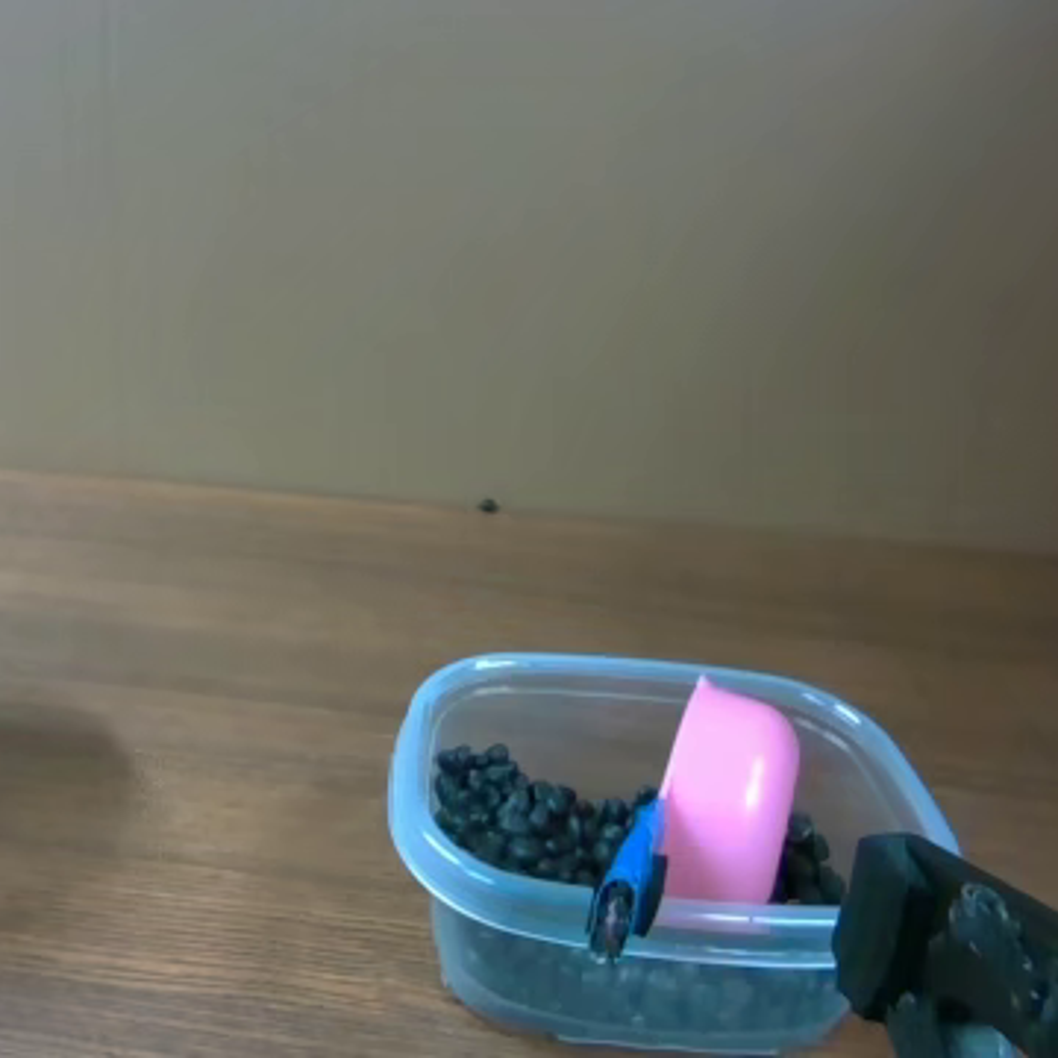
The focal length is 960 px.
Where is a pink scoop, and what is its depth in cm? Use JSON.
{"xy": [727, 792], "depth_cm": 27.4}
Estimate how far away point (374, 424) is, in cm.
61.9
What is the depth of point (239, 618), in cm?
49.2
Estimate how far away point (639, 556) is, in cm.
58.8
